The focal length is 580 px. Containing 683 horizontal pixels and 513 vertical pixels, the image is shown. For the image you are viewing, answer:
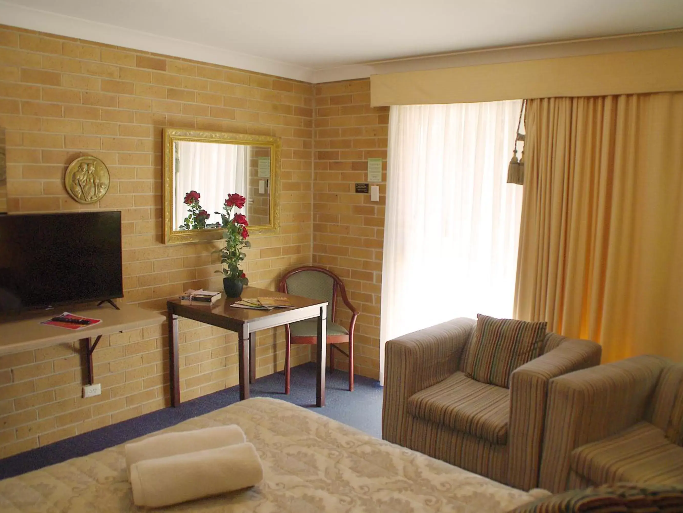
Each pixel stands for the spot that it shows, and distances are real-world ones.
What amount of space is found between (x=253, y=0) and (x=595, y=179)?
220 centimetres

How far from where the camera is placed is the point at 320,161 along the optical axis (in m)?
4.94

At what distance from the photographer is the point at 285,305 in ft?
12.5

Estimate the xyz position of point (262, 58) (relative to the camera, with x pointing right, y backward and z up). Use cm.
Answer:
(-59, -437, 149)

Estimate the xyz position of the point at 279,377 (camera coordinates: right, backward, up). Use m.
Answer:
(-0.51, -4.77, -0.99)

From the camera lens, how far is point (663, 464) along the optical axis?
7.79 ft

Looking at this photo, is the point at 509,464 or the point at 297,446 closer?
the point at 297,446

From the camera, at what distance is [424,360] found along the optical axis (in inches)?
128

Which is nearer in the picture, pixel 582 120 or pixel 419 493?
pixel 419 493

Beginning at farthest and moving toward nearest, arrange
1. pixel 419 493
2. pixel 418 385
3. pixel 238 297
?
1. pixel 238 297
2. pixel 418 385
3. pixel 419 493

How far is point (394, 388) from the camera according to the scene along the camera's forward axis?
10.7 ft

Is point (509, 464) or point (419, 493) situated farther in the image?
point (509, 464)

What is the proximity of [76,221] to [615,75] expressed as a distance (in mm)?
3172

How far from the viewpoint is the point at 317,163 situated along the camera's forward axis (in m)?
4.97

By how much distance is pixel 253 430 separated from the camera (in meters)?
2.28

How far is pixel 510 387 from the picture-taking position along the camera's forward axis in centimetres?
284

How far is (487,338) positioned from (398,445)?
0.98 m

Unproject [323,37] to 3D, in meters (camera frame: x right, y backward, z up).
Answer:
(-0.11, -3.60, 1.36)

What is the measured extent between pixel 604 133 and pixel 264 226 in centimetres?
252

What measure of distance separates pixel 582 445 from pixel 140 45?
11.1 ft

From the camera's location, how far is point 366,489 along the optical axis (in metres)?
1.89

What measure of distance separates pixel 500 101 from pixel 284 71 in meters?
1.74

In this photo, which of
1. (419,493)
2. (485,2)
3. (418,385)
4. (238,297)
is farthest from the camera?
(238,297)
